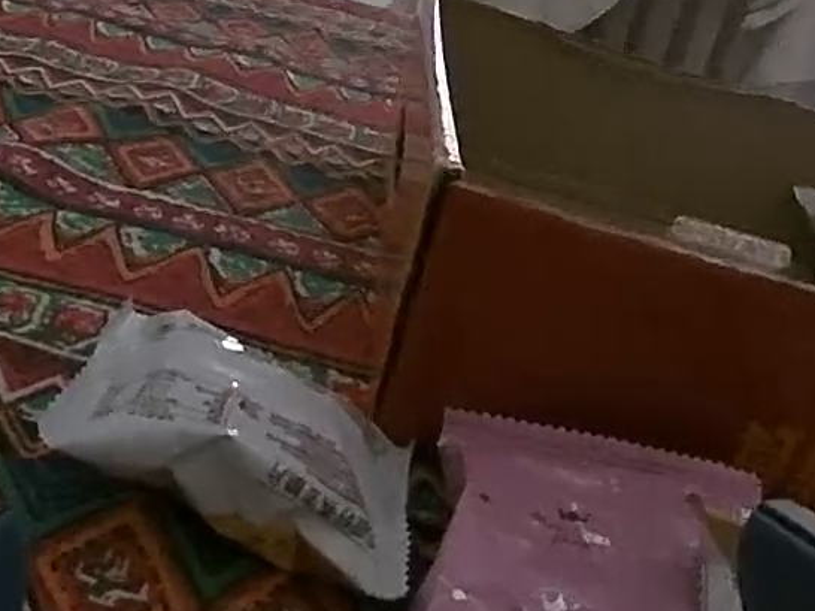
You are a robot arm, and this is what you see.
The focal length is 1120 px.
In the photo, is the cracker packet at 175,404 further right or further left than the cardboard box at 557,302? left
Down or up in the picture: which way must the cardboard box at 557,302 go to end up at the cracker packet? down
